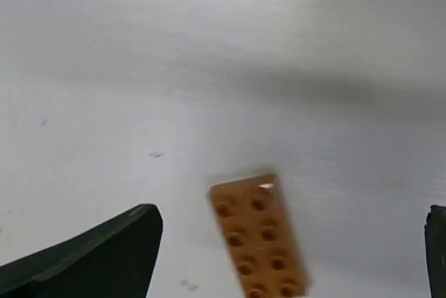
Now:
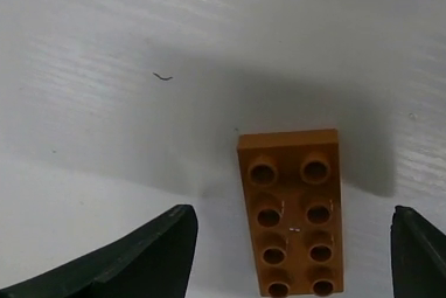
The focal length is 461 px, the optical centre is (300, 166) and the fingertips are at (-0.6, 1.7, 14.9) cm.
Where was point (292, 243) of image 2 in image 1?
[258, 259]
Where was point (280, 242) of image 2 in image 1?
[248, 258]
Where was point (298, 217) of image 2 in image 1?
[258, 238]
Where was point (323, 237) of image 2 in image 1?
[278, 252]
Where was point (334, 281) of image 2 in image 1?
[294, 285]
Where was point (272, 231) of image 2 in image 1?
[241, 251]
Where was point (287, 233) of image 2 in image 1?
[253, 251]
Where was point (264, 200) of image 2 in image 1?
[229, 228]
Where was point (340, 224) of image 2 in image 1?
[290, 241]
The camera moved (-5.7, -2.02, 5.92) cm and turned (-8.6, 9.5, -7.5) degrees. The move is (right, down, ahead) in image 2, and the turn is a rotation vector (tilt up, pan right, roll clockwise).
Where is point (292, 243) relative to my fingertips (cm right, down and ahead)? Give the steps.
In image 1: (258, 259)
Lens distortion: small
Without the rotation = (258, 259) rotated by (8.6, -9.5, 7.5) degrees = (173, 179)
Parallax in x = 173 - 292 = -119 px
Pixels from centre = 173 - 300 = -127 px
Depth = (focal length * move right - pixels from centre * move ahead) / parallax = (461 * (-5.7) - (-127) * 5.92) / (-119) = (-2627.7 - (-751.84)) / (-119) = -1875.86 / (-119) = 15.8 cm
Right of the camera = (x - centre x) * depth / focal length = (292 - 300) * 15.8 / 461 = -0.3 cm
Down from the camera = (y - centre y) * depth / focal length = (243 - 166) * 15.8 / 461 = 2.6 cm
Offset = (right, down, depth) - fingertips = (-0.3, 2.6, 15.8) - (-0.6, 1.7, 14.9) = (0.3, 0.9, 0.9) cm
Between the fingers? maybe
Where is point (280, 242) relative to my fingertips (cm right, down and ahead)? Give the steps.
In image 1: (248, 258)
Lens distortion: small
Without the rotation = (248, 258) rotated by (8.6, -9.5, 7.5) degrees = (163, 177)
Parallax in x = 163 - 280 = -117 px
Pixels from centre = 163 - 300 = -137 px
Depth = (focal length * move right - pixels from centre * move ahead) / parallax = (461 * (-5.7) - (-137) * 5.92) / (-117) = (-2627.7 - (-811.04)) / (-117) = -1816.66 / (-117) = 15.5 cm
Right of the camera = (x - centre x) * depth / focal length = (280 - 300) * 15.5 / 461 = -0.7 cm
Down from the camera = (y - centre y) * depth / focal length = (242 - 166) * 15.5 / 461 = 2.6 cm
Offset = (right, down, depth) - fingertips = (-0.7, 2.6, 15.5) - (-0.6, 1.7, 14.9) = (-0.1, 0.9, 0.6) cm
Between the fingers? maybe
